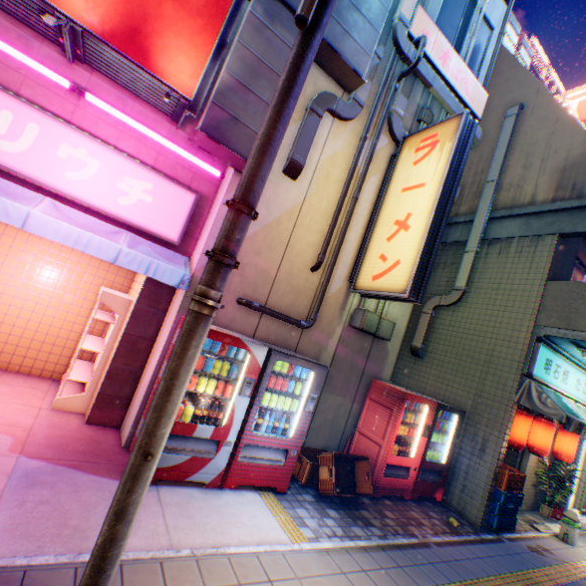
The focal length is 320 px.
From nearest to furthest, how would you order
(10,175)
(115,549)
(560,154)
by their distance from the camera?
(115,549) → (10,175) → (560,154)

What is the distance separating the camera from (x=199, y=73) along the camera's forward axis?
4.58m

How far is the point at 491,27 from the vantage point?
8.41 metres

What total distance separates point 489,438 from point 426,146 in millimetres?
6181

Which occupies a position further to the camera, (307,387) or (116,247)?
(307,387)

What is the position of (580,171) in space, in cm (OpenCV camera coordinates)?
(655, -276, 737)

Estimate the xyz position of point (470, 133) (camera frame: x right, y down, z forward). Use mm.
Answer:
(3073, -2762, 5583)

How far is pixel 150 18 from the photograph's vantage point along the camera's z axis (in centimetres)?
422

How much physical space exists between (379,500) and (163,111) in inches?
306

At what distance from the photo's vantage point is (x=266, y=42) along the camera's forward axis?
190 inches

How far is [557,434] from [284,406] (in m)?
8.51

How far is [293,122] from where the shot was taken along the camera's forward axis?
5.65 meters

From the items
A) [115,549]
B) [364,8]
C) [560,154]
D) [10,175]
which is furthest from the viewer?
[560,154]

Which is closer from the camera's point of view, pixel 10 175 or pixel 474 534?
pixel 10 175

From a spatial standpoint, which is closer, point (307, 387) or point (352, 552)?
point (352, 552)

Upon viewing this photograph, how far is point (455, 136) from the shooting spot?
214 inches

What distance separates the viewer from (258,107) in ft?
15.8

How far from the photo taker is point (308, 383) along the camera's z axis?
512cm

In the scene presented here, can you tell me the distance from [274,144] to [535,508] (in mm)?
12321

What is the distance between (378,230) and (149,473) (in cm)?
537

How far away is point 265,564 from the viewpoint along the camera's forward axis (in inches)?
131

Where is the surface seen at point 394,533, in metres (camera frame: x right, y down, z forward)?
(1.59, 3.79, 4.97)

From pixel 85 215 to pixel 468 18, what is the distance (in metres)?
9.84
